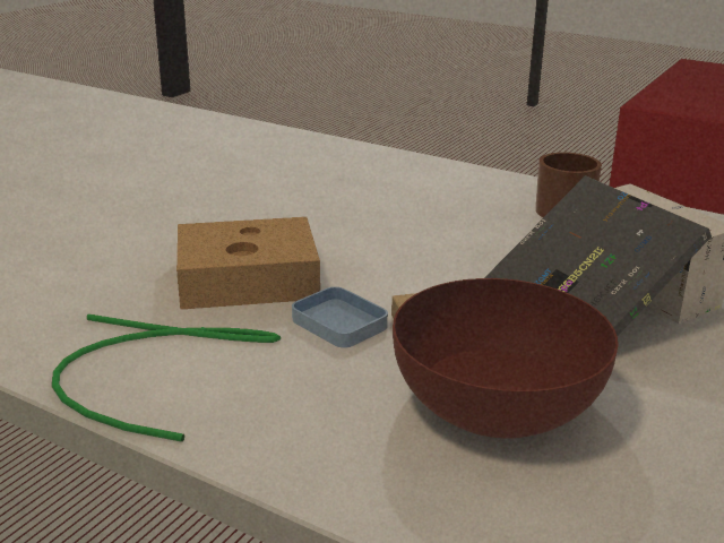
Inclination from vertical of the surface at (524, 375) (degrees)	90 deg
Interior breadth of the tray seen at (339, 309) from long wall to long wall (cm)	5 cm
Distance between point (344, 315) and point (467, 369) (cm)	12 cm
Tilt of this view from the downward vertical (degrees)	63 deg
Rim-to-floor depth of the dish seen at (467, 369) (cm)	5 cm
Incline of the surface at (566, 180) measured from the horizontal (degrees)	89 deg
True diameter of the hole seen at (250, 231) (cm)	2 cm
